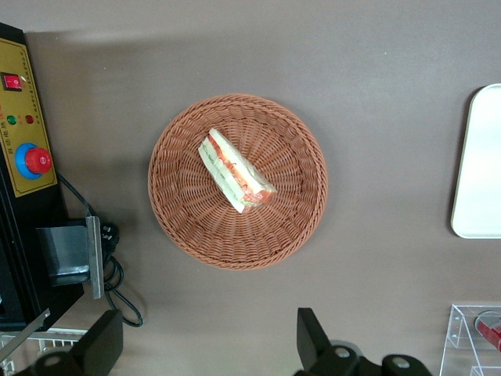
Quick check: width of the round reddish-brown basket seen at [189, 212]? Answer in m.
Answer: approx. 0.291 m
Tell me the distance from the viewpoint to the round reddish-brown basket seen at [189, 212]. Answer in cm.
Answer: approx. 54.7 cm
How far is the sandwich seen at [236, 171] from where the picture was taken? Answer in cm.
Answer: approx. 43.8 cm
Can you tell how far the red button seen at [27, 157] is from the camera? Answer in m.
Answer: approx. 0.476 m
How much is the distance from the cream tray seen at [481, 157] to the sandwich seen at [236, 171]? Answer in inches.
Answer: approx. 16.4 in
